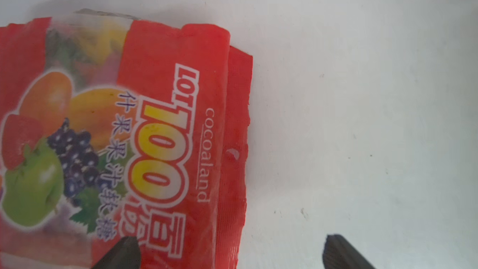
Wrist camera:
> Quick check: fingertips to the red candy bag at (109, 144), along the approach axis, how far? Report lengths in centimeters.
3.3 cm
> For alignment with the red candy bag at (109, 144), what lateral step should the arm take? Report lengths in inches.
Left by 2.1 in
